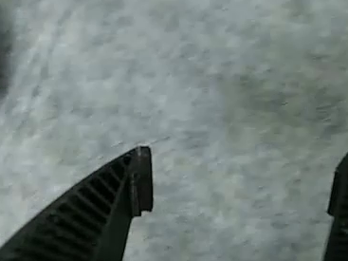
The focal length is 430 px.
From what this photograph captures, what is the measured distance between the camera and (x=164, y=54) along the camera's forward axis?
18.1cm

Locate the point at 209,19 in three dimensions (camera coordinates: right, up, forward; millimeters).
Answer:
(15, 46, 177)

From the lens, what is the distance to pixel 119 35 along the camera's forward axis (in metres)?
0.178

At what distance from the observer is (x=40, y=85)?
183 millimetres

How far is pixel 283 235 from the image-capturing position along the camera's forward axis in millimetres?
206

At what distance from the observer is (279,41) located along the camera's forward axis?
0.181 metres

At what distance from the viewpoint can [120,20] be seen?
176 mm

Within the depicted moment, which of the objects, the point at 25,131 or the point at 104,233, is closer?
the point at 104,233

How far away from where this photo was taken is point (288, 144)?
19.4 cm

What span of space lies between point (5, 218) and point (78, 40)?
88 mm

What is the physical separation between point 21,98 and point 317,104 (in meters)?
0.128

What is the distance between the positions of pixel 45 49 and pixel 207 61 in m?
0.069

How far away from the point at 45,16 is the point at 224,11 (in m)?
0.075

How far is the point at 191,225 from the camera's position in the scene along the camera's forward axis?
0.203 meters

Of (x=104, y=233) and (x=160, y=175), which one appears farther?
(x=160, y=175)

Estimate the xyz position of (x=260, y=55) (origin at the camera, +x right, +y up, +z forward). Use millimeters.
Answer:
(37, 32, 182)

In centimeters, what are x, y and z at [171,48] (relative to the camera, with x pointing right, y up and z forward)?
(-0.1, 3.4, 18.0)

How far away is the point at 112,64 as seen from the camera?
7.13 inches

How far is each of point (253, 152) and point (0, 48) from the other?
0.386 feet

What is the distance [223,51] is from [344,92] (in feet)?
0.184

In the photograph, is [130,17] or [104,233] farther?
[130,17]
